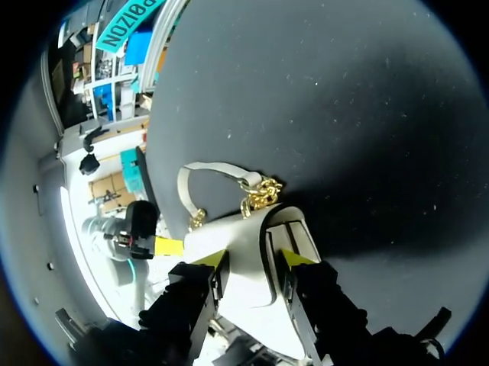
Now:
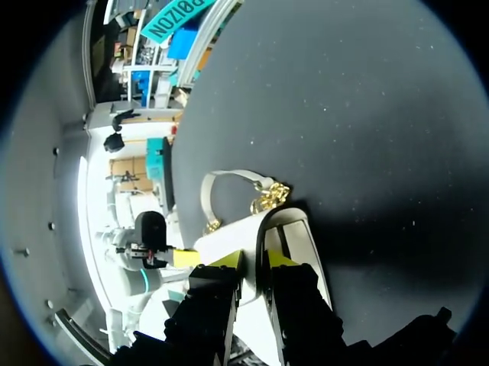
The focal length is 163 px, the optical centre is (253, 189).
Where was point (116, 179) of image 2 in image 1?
[98, 201]
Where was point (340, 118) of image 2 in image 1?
[333, 90]
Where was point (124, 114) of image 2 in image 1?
[94, 133]
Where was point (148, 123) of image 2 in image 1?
[118, 136]
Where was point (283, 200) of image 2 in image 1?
[275, 196]
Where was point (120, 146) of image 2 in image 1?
[95, 166]
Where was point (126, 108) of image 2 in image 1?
[94, 127]
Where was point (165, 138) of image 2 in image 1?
[137, 147]
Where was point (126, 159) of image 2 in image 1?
[104, 178]
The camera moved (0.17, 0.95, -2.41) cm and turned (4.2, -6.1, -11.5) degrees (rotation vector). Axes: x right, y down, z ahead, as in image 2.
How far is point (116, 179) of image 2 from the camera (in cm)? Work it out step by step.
Same point in image 1: (98, 201)
Lens distortion: too large to triangulate
Depth: about 111.3 cm
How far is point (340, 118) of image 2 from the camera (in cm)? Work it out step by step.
Same point in image 1: (333, 90)
Lens distortion: too large to triangulate
Depth: about 9.2 cm
